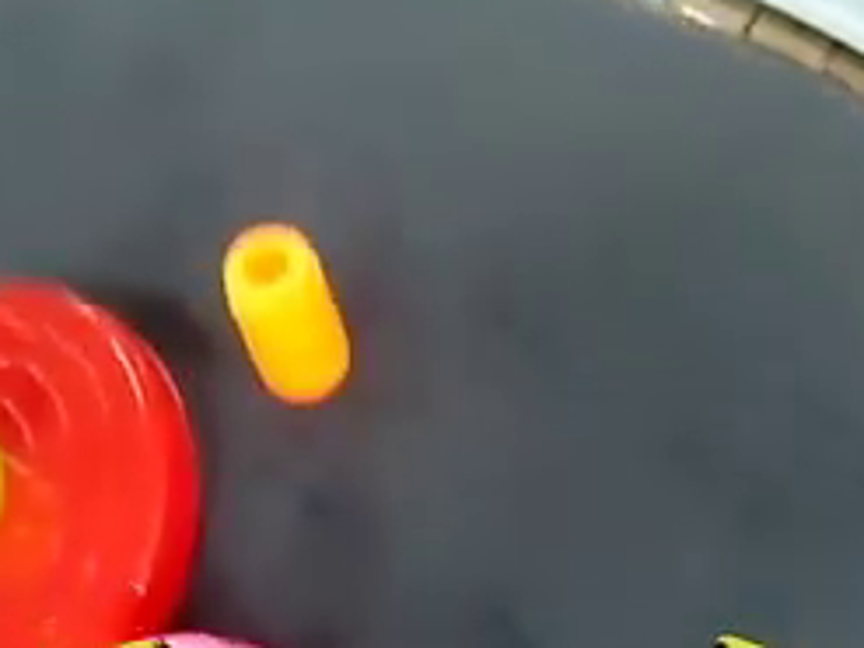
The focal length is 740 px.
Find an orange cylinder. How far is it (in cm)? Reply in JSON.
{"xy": [278, 285], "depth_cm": 19.8}
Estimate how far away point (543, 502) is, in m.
0.224
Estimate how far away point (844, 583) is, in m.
0.209
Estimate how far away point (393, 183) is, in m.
0.281
